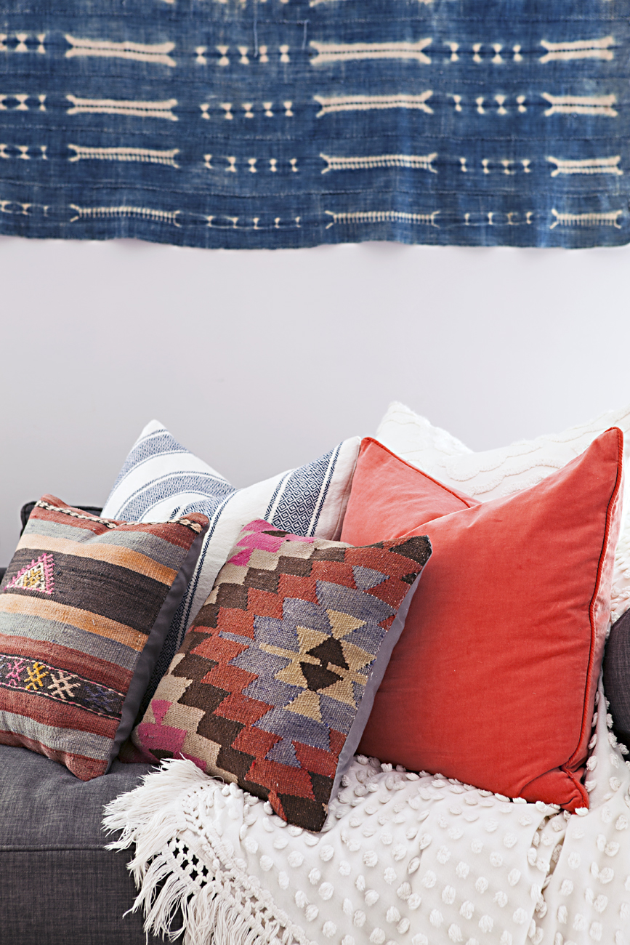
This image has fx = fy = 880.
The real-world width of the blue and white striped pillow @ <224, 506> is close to 0.5 m.
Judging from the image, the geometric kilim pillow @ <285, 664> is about 0.4 m long.
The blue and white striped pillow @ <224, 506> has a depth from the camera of 1.7 m.
